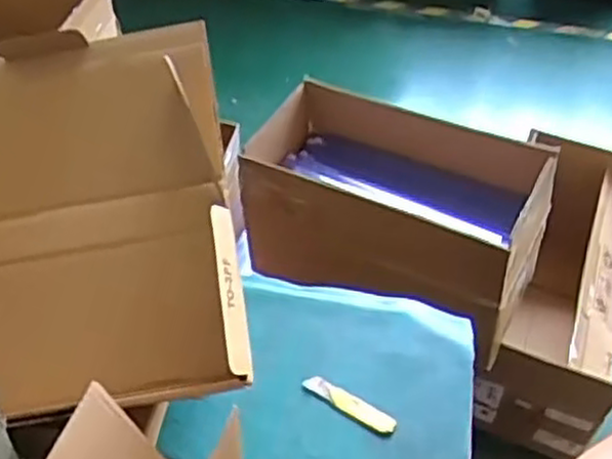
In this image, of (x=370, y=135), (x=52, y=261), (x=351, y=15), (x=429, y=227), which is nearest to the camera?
(x=52, y=261)

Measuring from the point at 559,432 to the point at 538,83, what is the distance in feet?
5.05

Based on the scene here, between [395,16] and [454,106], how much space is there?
39.3cm

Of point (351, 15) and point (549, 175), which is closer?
point (549, 175)

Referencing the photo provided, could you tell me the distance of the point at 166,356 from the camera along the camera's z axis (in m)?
0.76

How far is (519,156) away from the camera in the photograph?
1.33 m

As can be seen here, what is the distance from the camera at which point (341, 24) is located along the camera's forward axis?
8.491 ft

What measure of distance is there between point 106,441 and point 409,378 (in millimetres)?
372

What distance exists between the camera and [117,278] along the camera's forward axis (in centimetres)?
74.9

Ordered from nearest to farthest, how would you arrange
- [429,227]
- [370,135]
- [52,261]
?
1. [52,261]
2. [429,227]
3. [370,135]

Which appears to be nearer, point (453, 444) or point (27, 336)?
point (27, 336)

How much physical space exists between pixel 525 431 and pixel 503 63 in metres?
1.51

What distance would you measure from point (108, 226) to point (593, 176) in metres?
1.40

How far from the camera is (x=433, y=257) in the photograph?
1.25 m

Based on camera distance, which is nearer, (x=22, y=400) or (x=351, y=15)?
(x=22, y=400)

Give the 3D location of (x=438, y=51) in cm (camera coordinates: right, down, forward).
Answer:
(45.4, -61.0, 267.0)

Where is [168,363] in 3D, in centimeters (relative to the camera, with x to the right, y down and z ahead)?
(-13.4, 13.1, 76.3)

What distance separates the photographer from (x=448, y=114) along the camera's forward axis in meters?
2.73

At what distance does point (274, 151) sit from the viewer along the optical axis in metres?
1.51

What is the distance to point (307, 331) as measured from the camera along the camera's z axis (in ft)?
2.95

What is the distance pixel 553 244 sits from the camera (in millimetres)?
1870

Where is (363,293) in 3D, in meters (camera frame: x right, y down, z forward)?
(0.070, 0.078, 0.950)
